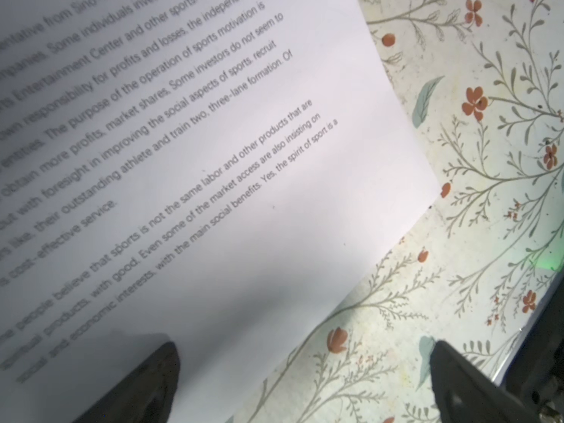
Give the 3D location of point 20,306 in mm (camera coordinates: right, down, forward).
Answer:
(-82, 28, 89)

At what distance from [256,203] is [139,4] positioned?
76 mm

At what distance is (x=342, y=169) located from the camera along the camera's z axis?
0.382 feet

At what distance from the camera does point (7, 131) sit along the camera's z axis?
8.5 cm

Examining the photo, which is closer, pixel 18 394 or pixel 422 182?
pixel 18 394

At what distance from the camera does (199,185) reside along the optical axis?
0.329 feet

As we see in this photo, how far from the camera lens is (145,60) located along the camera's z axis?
9.4 cm

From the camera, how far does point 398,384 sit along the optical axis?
0.433ft

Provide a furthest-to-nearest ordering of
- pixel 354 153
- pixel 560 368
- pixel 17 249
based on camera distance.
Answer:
pixel 560 368
pixel 354 153
pixel 17 249

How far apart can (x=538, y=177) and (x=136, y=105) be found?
22.9 centimetres

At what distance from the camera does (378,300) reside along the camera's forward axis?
4.94 inches

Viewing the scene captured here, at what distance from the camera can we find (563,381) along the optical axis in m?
0.158

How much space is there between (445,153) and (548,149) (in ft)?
0.306

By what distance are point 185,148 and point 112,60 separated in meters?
0.034

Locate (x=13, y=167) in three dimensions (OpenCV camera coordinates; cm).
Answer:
(-8.2, -1.3, 8.6)

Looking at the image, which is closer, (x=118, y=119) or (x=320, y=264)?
(x=118, y=119)

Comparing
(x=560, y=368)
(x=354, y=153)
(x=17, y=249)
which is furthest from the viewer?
(x=560, y=368)

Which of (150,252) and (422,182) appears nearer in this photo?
(150,252)

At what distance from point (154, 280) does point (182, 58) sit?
0.251 feet

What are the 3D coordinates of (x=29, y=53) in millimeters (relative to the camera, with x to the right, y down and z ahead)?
(-77, -45, 86)

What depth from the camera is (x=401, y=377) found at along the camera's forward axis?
13.2 cm

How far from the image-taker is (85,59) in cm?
8.9

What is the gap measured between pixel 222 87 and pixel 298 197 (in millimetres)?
50
